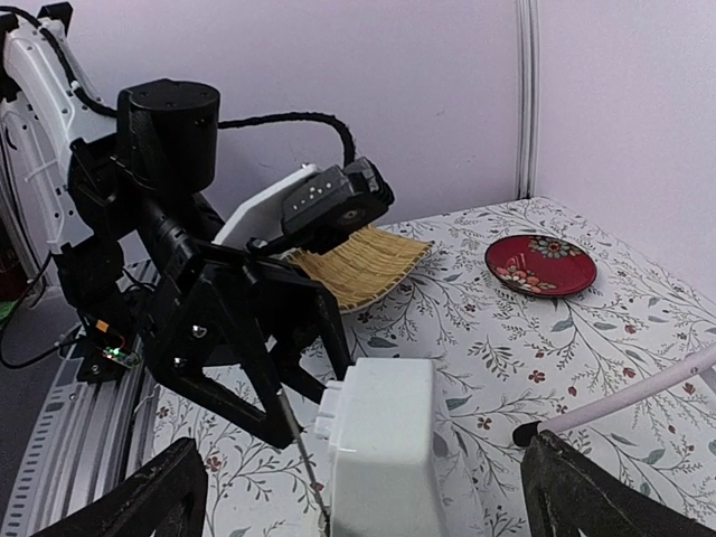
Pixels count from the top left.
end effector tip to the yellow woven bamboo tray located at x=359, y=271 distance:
43.0 cm
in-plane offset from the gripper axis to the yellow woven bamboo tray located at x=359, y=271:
0.1 cm to the right and 14.0 cm down
